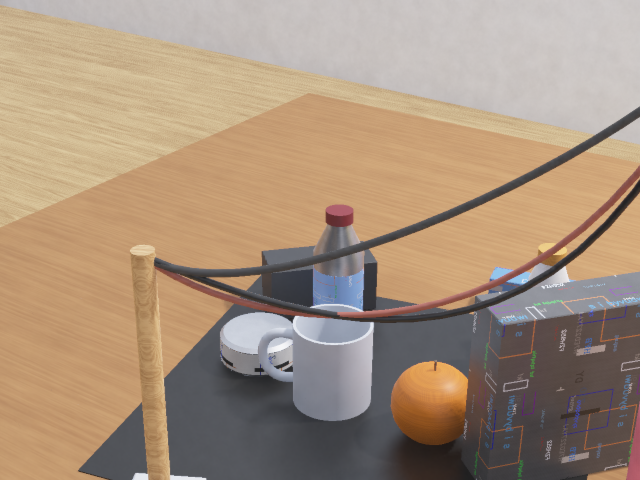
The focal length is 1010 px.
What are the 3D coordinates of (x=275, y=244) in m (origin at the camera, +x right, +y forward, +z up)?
(-0.060, 1.378, -0.006)

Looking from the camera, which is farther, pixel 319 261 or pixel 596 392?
pixel 596 392

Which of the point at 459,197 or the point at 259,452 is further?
the point at 459,197

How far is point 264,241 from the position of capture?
1.386 metres

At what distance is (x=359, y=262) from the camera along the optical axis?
42.82 inches

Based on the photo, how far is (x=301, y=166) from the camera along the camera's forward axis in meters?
1.639

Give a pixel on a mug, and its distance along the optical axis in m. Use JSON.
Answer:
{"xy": [326, 367], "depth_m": 0.986}

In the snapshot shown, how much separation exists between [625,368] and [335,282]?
32.3 cm

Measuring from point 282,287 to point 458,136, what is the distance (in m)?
0.706

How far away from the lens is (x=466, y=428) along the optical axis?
3.071 ft

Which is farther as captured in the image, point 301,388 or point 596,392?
point 301,388

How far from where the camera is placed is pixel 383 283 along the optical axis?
1.279 metres

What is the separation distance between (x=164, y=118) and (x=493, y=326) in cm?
306.2

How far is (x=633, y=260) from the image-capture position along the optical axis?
134.5cm

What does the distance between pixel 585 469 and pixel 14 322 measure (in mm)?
660

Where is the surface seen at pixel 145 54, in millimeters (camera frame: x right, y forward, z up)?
(-787, 4578, 837)

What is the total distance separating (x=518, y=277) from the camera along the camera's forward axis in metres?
1.202

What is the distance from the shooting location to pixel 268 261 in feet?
3.897
